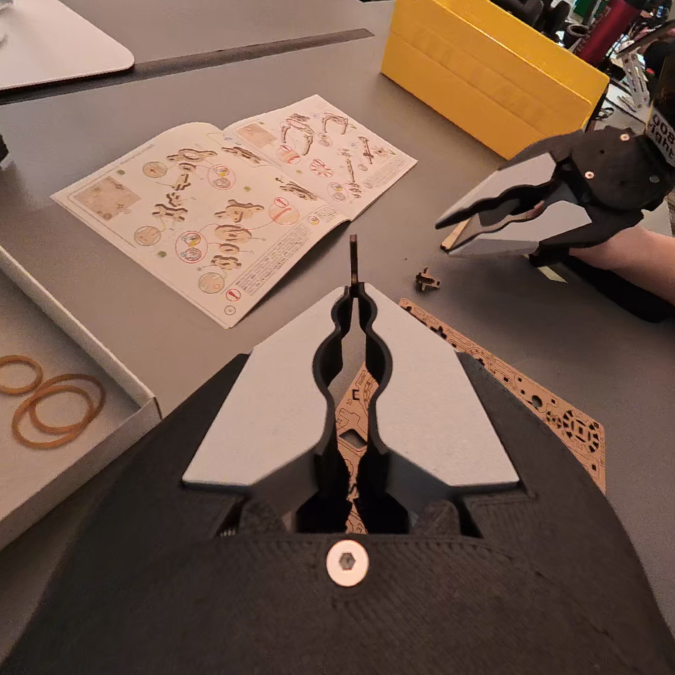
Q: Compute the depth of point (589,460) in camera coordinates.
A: About 23.8 cm.
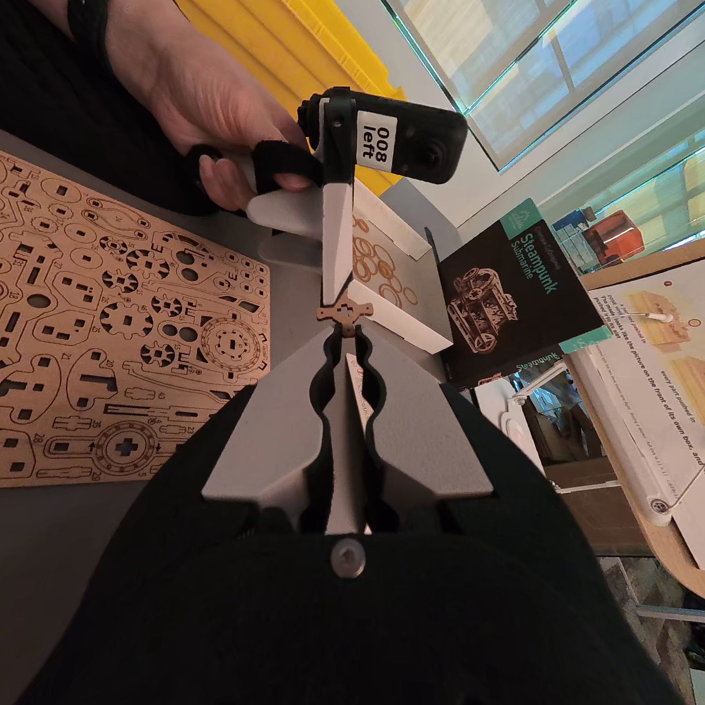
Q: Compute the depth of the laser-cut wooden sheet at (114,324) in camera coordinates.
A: About 15.8 cm.
